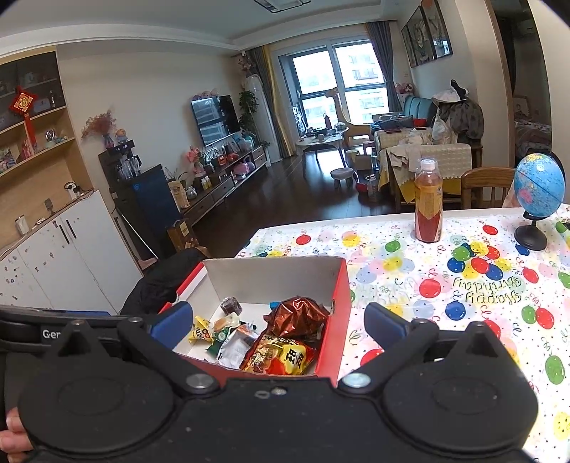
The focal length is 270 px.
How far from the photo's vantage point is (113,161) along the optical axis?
197.9cm

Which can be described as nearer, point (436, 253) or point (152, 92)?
point (436, 253)

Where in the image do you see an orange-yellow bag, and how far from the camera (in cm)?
(281,357), 32.5 cm

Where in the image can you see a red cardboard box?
(342,306)

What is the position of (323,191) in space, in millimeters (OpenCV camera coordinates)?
(506, -596, 3009)

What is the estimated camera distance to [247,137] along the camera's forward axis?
4.190m

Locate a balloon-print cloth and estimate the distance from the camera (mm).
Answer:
(444, 270), 447 mm

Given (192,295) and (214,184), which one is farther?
(214,184)

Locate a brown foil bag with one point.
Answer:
(297,315)

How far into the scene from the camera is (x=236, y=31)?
3248mm

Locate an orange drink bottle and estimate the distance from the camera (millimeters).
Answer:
(428, 202), 493 millimeters

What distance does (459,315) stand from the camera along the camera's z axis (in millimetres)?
352

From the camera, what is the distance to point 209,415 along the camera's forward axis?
0.045m

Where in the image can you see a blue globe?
[538,192]

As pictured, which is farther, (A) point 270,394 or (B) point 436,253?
(B) point 436,253

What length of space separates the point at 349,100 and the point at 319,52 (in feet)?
3.622

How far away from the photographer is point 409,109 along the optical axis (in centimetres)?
325.9

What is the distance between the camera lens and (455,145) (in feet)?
5.294

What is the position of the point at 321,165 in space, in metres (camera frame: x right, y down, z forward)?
(0.633, -1.162, 3.859)

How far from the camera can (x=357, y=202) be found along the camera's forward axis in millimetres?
2552

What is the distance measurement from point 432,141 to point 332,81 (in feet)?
10.511

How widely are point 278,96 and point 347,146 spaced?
162.1 centimetres

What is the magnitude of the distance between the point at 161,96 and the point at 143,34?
33.49 inches
